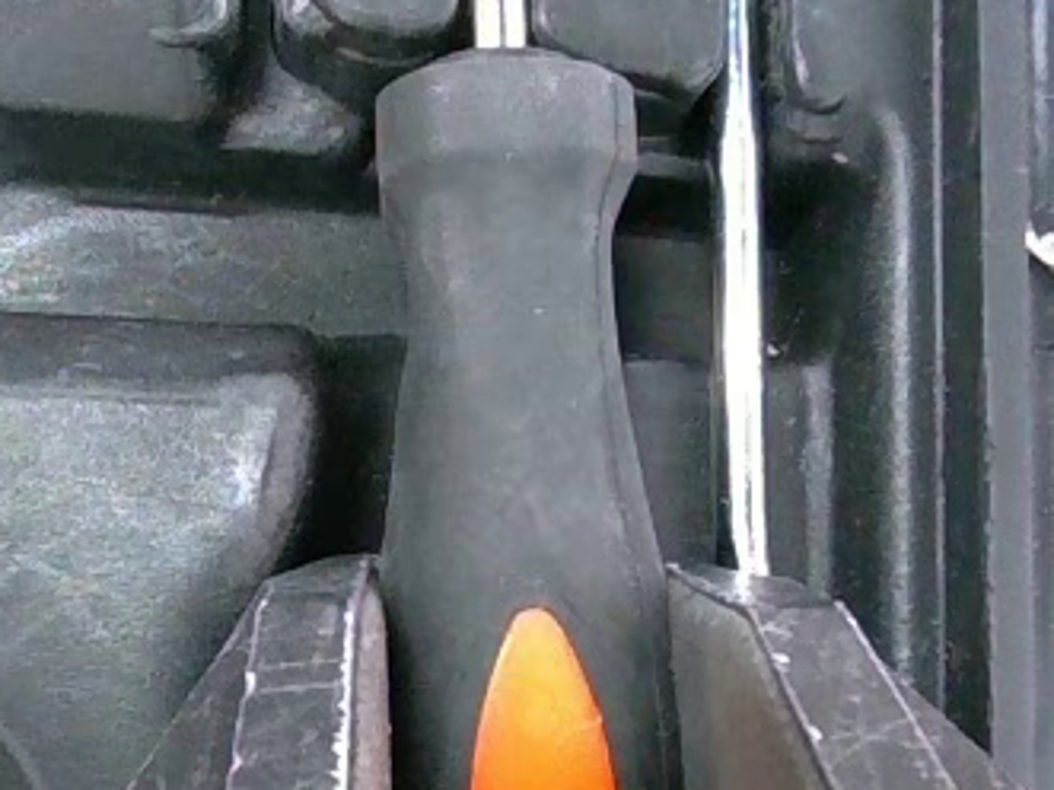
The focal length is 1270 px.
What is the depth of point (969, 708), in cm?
10.8
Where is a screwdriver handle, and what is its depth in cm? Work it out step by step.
Pixel: (520, 667)
Endpoints: (390, 532), (648, 514)
Apparent size = sqrt((648 - 390)^2 + (532 - 514)^2) = 259 px
Actual size ≈ 1.9 cm
Depth = focal length * actual size / apparent size = 1270 * 1.9 / 259 = 9.3 cm
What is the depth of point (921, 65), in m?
0.11
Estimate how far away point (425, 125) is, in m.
0.09
